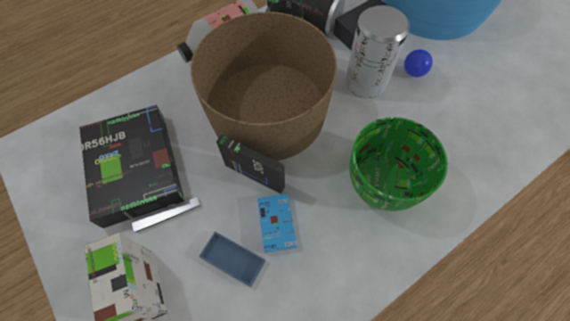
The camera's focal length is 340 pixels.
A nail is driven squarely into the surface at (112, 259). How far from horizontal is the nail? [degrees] 90°.
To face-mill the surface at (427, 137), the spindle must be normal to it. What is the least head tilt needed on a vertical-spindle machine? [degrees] 88°.
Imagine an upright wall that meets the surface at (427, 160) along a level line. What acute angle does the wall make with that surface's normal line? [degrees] 81°.
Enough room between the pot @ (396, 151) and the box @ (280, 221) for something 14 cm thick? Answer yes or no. No.
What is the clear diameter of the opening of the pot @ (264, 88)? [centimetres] 18 cm.
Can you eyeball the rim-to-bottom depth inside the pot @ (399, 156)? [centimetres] 7 cm.
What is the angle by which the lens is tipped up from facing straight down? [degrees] 26°.
